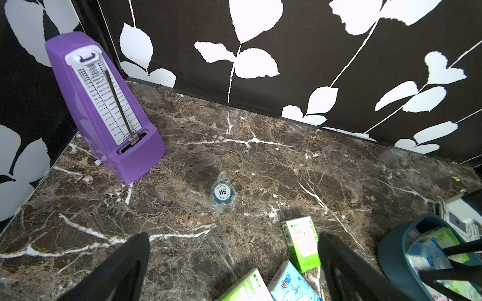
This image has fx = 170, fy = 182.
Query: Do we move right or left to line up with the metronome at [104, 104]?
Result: Left, that's it.
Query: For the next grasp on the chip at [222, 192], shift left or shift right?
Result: Left, no doubt.
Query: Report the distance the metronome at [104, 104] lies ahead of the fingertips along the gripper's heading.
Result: The metronome at [104, 104]: 150 millimeters.
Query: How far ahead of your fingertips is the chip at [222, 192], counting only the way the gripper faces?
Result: Approx. 154 millimeters.
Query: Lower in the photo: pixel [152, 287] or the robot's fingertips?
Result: Pixel [152, 287] is lower in the photo.
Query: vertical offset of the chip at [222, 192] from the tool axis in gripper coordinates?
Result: Shift 101 millimeters down.
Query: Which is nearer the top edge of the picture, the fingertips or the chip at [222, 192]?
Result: The chip at [222, 192] is closer to the top edge than the fingertips.
